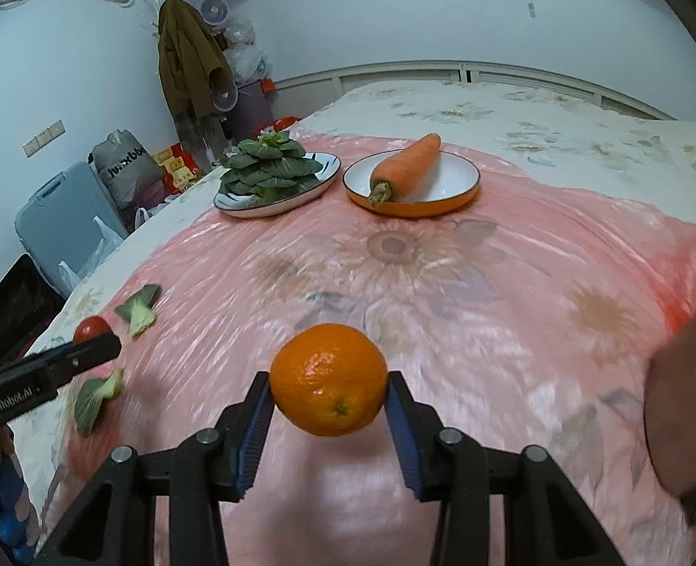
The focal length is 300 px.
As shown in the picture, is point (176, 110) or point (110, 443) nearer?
point (110, 443)

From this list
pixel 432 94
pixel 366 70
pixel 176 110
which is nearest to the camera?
pixel 432 94

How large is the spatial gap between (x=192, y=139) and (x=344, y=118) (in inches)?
52.16

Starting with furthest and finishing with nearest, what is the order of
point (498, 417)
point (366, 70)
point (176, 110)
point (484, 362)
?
1. point (366, 70)
2. point (176, 110)
3. point (484, 362)
4. point (498, 417)

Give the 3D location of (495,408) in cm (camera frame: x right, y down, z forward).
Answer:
(8.7, 7.1, 14.9)

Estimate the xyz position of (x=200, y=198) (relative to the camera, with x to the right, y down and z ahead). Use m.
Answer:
(-0.263, -0.155, 0.479)

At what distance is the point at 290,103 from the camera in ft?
6.009

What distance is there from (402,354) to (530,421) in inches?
3.71

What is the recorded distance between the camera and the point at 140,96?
3.691 ft

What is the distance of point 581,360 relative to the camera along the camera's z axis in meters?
0.155

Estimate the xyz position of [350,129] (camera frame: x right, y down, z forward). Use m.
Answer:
(0.009, -0.323, 0.575)

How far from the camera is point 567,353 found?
0.161 meters

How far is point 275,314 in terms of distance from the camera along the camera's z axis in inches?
9.12

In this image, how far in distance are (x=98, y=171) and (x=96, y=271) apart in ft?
3.613

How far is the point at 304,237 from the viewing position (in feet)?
0.985

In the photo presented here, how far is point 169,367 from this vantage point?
208 mm

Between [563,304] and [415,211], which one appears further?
[415,211]

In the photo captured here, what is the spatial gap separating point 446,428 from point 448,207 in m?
0.262

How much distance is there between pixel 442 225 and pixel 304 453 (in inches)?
9.41

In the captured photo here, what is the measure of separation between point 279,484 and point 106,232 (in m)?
1.300

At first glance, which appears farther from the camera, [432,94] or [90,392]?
[432,94]

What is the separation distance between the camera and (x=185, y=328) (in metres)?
0.234

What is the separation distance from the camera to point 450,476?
0.060m
